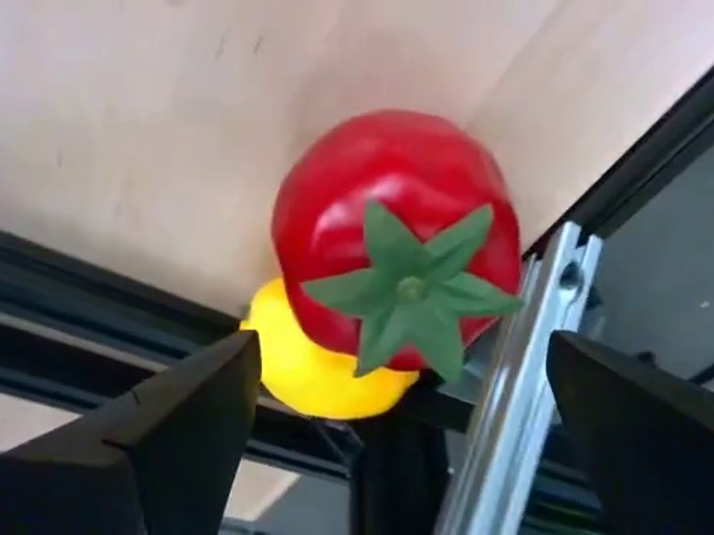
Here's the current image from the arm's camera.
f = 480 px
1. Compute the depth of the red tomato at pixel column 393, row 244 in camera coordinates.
4.3 inches.
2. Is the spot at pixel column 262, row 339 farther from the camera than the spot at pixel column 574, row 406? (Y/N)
Y.
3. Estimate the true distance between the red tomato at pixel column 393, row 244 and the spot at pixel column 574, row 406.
2.0 inches.
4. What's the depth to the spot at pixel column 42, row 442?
2.4 inches.
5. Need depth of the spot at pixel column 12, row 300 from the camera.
7.0 inches.
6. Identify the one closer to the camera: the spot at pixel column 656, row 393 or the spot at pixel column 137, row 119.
The spot at pixel column 656, row 393.
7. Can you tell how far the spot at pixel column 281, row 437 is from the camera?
9.1 inches.
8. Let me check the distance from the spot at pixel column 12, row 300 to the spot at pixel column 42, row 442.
5.8 inches.
